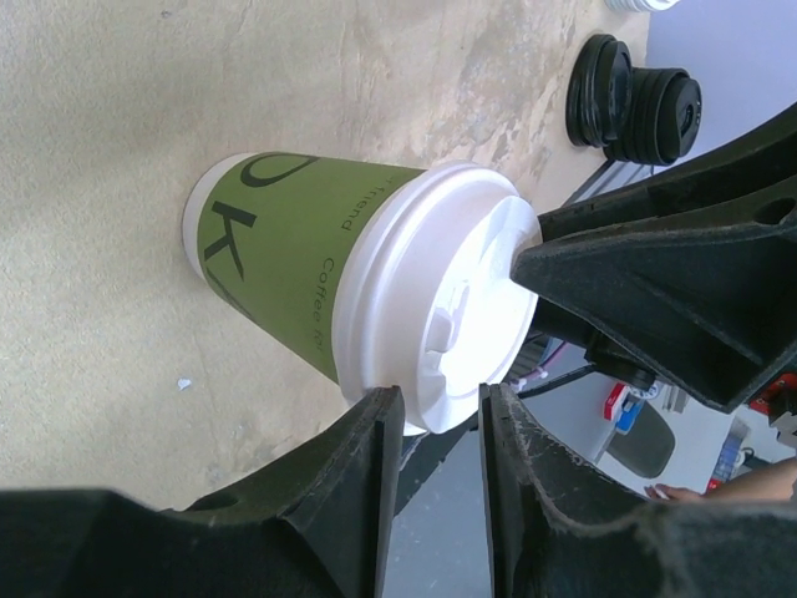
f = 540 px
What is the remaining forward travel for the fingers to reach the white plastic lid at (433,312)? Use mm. In the gripper's forward direction, the gap from the tips to the white plastic lid at (433,312) measures 11 millimeters.
